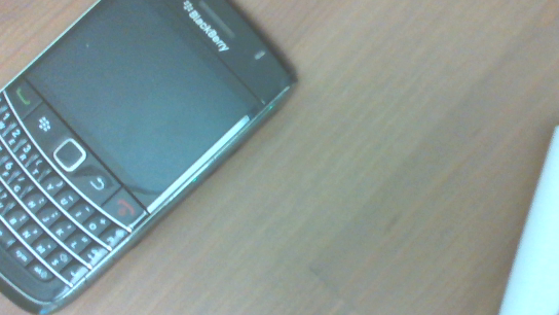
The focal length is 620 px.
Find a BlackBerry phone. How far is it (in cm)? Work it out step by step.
Location: (160, 80)
Endpoints: (35, 60), (172, 206)
Apparent size = √((172 - 35)² + (206 - 60)²) = 200 px
Physical size ≈ 6.8 cm
Distance from the camera = focal length · physical size / apparent size = 620 · 6.8 / 200 = 21.1 cm
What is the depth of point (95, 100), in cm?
21.2
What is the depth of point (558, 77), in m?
0.22
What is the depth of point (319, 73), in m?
0.22
